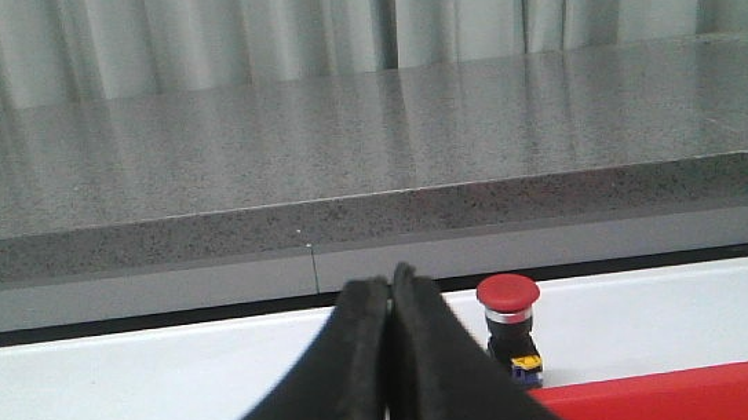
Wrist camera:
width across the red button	1.5 in
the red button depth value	16.5 in
